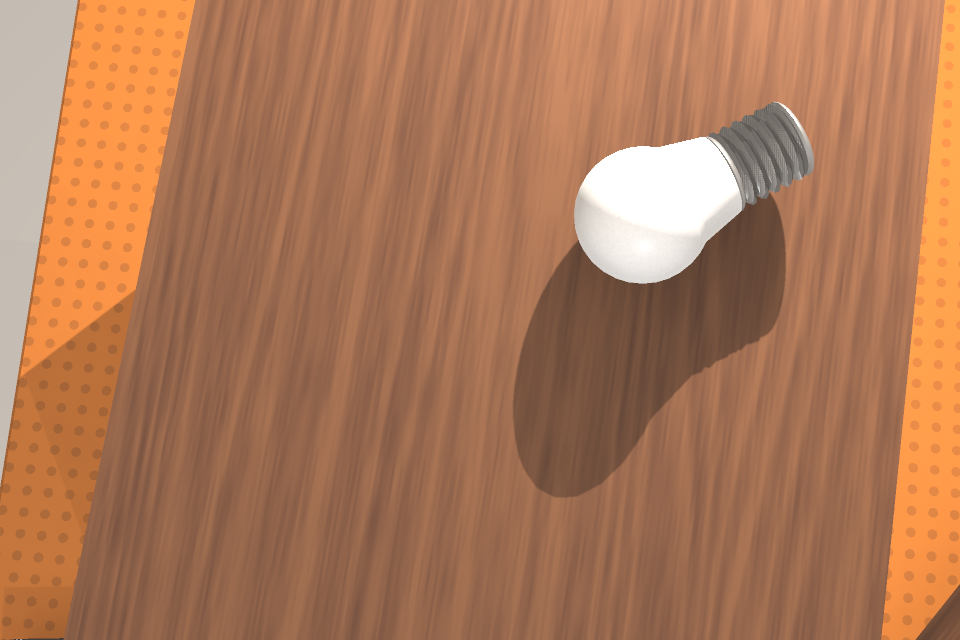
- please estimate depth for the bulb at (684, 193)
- About 43.7 cm
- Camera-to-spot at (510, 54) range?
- About 48.7 cm
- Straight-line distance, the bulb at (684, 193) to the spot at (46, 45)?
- About 124.7 cm
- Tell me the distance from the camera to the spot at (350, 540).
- About 45.6 cm
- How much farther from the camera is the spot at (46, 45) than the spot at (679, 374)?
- About 108.2 cm
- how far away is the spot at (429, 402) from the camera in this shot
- About 46.4 cm
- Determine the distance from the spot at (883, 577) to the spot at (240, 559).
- About 19.6 cm
